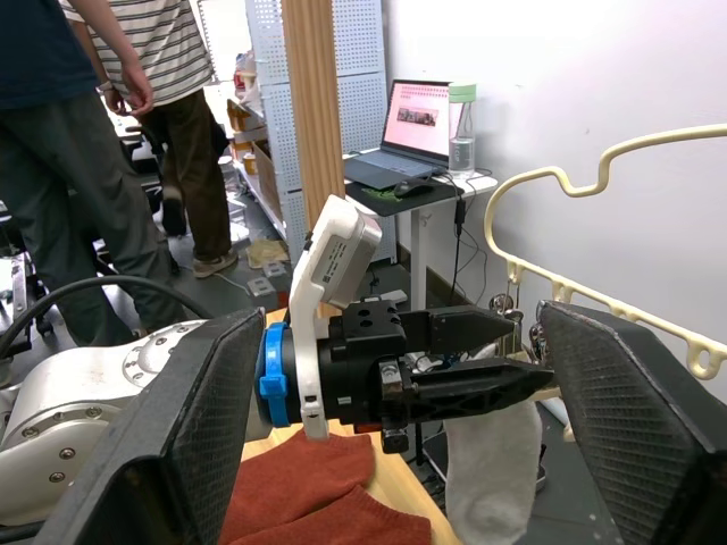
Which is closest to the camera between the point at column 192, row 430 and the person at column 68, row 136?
the point at column 192, row 430
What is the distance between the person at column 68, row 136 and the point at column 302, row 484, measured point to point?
109.2 cm
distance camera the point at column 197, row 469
6.6 cm
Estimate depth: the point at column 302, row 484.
38.8 cm
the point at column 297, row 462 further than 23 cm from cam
yes
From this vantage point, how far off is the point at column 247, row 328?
9.6 cm
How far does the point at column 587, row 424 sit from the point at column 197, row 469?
7.1 cm
